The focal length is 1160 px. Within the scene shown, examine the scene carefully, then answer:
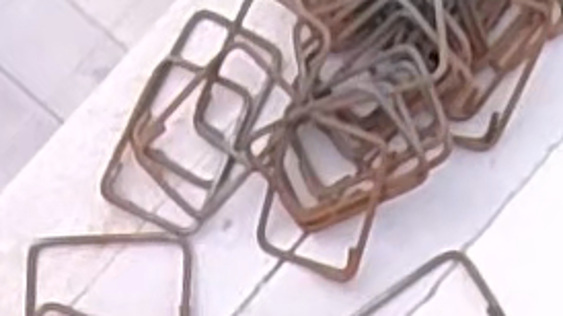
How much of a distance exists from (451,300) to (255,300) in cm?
11.1

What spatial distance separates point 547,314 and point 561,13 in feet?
0.571

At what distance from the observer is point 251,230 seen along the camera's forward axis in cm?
66.2

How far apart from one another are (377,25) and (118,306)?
21.4 centimetres

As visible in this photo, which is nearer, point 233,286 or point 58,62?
point 233,286

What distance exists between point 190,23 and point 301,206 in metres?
0.125

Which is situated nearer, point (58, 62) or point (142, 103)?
point (142, 103)

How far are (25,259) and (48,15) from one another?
0.892ft

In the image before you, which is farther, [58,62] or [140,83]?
[58,62]

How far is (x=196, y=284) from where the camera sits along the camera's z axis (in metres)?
0.658

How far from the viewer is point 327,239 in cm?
65.8

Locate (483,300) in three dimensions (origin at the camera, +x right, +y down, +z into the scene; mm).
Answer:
(115, 81, 654)

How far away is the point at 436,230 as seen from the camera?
66.1 cm

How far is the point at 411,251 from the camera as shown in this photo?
2.166 ft

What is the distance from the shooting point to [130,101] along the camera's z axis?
67.1cm

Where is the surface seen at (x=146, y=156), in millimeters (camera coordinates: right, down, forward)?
(-76, 0, 663)

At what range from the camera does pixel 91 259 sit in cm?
66.5

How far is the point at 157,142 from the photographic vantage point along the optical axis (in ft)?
2.174

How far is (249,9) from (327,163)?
100mm

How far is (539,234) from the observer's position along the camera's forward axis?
2.176ft

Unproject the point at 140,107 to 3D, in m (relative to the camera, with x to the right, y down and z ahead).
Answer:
(-0.081, -0.029, 0.669)
